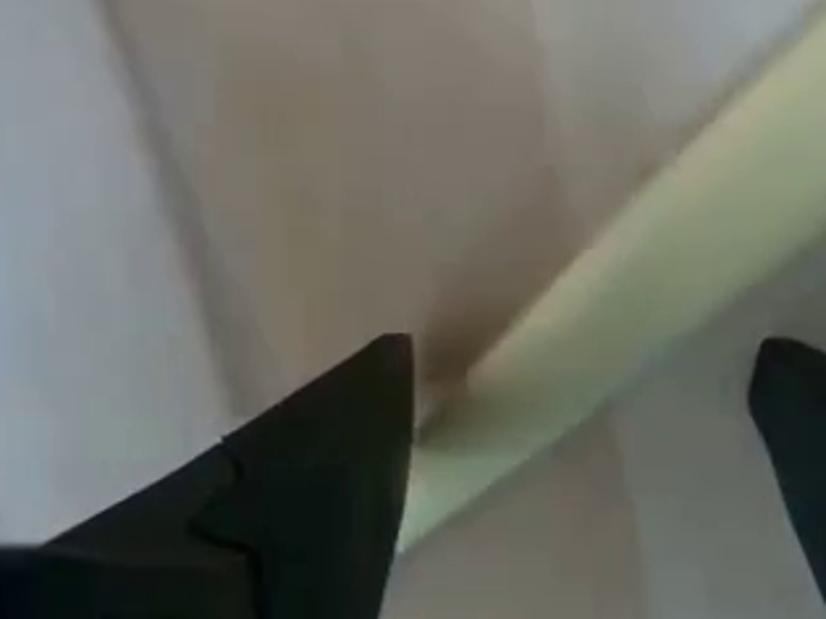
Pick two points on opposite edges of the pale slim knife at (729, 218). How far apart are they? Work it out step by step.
Physical span ≈ 1.8 cm
Opposite edges: (676, 157), (776, 272)
Apparent span = √((776 − 676)² + (272 − 157)²) = 152 px
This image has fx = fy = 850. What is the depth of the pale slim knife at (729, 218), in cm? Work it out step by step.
Distance = focal length × physical span / apparent span = 850 × 1.8 / 152 = 10.1 cm
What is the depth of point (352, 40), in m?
0.098
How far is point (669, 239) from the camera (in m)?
0.098
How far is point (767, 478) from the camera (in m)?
0.102
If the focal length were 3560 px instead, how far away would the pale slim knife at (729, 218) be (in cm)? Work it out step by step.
Distance = focal length × physical span / apparent span = 3560 × 1.8 / 152 = 42.2 cm
